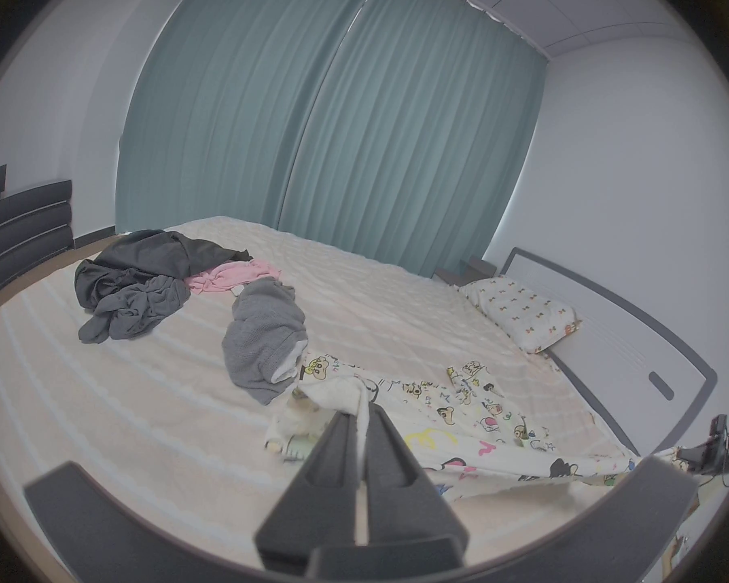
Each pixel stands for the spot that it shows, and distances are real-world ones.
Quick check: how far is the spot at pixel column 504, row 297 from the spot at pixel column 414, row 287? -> Around 55.6 centimetres.
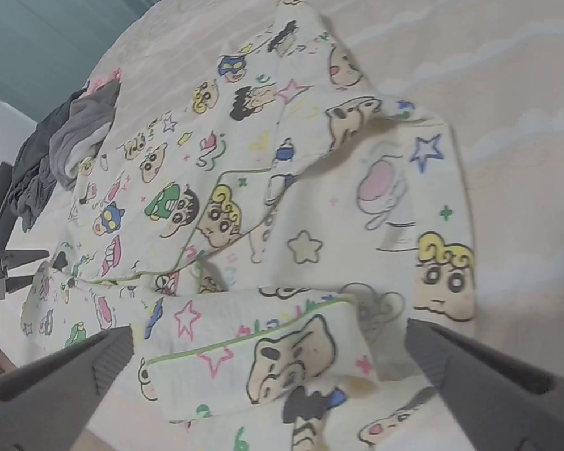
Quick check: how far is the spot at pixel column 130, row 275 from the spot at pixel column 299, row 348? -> Around 21.3 centimetres.
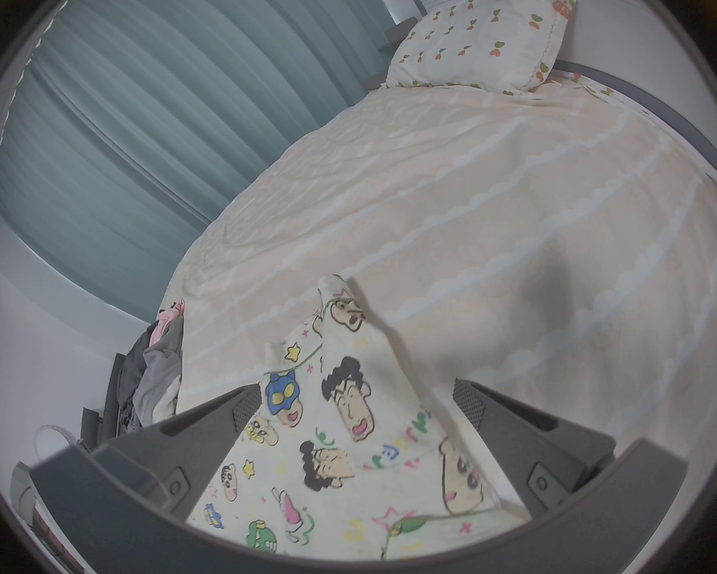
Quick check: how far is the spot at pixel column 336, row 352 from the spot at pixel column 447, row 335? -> Around 9.1 centimetres.
